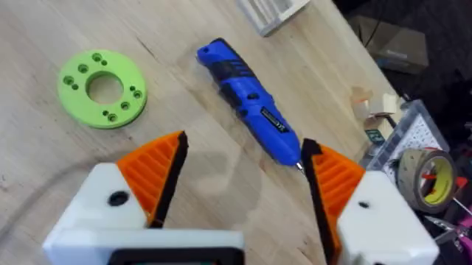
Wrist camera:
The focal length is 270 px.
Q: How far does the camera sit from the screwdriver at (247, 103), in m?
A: Approximately 0.352 m
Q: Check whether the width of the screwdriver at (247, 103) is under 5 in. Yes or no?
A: Yes
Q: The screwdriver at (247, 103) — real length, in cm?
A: Approximately 20.1 cm
